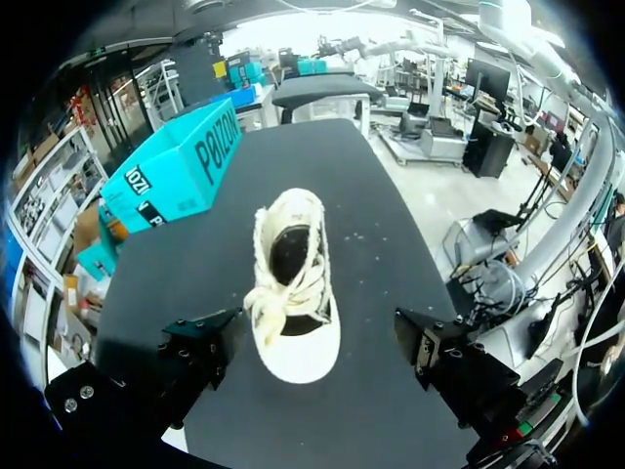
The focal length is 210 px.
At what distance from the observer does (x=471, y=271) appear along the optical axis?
79.8 cm

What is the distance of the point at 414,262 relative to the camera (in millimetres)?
277

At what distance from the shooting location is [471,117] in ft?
7.535

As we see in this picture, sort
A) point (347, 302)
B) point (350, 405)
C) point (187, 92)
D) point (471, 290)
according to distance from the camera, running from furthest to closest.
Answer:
1. point (187, 92)
2. point (471, 290)
3. point (347, 302)
4. point (350, 405)

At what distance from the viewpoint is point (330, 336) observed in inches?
7.53

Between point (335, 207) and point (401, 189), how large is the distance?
4.361 ft

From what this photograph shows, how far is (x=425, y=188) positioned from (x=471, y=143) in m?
0.848

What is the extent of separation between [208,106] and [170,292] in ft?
1.978

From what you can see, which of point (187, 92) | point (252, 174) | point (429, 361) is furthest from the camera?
point (187, 92)

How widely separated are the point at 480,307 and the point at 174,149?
1253 mm

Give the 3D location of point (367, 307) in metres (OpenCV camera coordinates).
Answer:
(0.061, 0.083, 0.245)

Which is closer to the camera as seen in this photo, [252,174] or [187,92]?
[252,174]

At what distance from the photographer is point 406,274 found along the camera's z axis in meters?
0.267

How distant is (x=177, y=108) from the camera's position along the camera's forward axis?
244.0 centimetres

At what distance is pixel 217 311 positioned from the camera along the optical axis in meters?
0.255

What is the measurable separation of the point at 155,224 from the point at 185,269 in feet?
0.641

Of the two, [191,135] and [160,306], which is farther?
[191,135]

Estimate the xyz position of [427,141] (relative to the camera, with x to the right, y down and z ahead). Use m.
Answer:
(1.012, -0.931, 1.579)

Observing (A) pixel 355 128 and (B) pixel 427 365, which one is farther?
(A) pixel 355 128

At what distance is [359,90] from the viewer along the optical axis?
40.99 inches

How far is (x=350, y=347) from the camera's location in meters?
0.216

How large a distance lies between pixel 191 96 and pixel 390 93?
2672 millimetres

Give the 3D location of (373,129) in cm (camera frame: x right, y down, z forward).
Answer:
(65.9, -134.5, 218.0)
